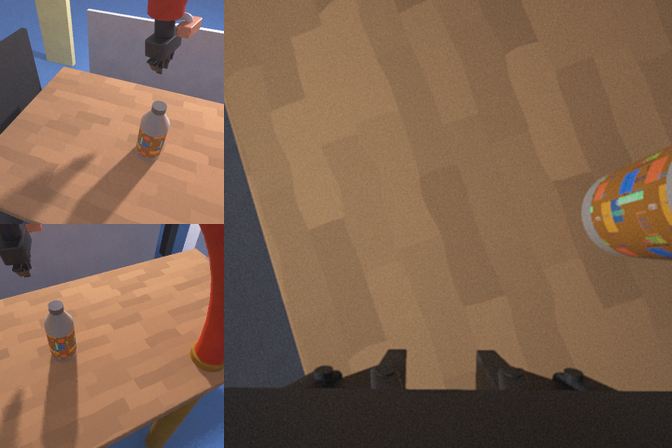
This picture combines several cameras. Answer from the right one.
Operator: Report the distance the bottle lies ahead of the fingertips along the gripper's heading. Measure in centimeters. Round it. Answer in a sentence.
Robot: The forward offset of the bottle from the gripper's fingertips along the tool axis is 5 cm.
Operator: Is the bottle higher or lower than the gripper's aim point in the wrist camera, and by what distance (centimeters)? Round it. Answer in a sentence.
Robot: On the wrist cam picture, the bottle is away from where the fingers aim, vertically, by 5 cm up.
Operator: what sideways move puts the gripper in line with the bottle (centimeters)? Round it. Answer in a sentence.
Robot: The side offset from the fingertips to the bottle works out to 11 cm right.
